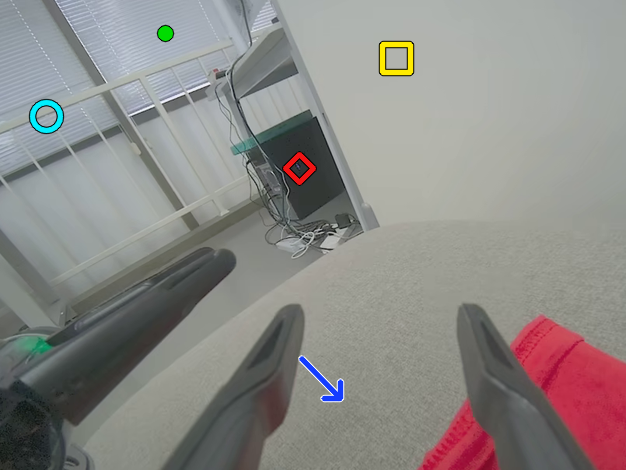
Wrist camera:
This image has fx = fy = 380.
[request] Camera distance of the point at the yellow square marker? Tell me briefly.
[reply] Maybe 0.81 m.
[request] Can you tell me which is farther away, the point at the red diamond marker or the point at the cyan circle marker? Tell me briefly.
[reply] The farther one is the point at the cyan circle marker.
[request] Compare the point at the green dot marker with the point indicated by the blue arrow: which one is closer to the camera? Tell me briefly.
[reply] The closer one is the point indicated by the blue arrow.
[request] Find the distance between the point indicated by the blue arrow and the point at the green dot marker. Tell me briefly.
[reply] Roughly 3.01 m.
